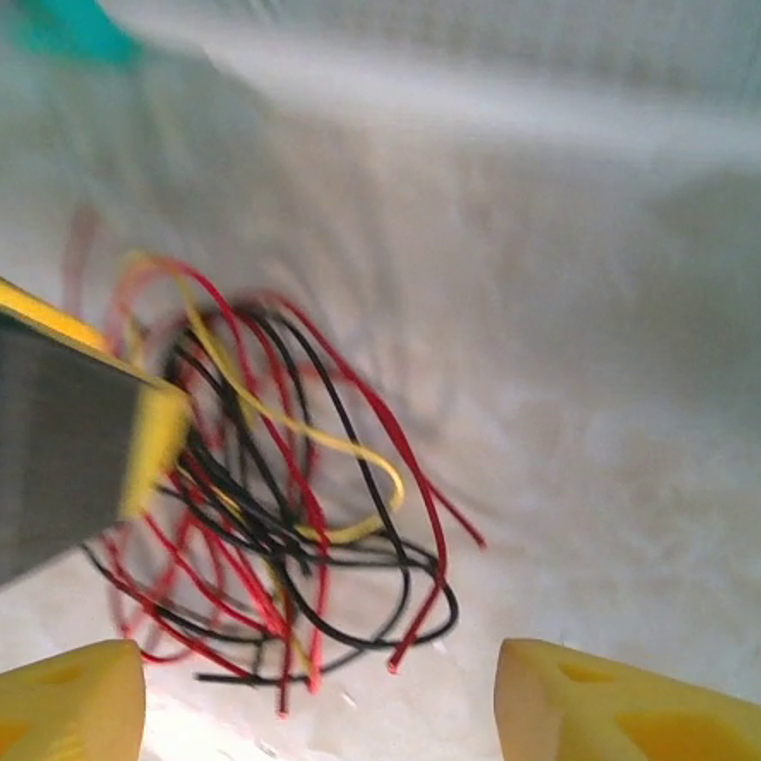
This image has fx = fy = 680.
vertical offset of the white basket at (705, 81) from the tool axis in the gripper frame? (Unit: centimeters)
7.8 cm up.
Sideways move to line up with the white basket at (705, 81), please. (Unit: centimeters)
16.3 cm right.
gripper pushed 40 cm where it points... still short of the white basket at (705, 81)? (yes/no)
No.
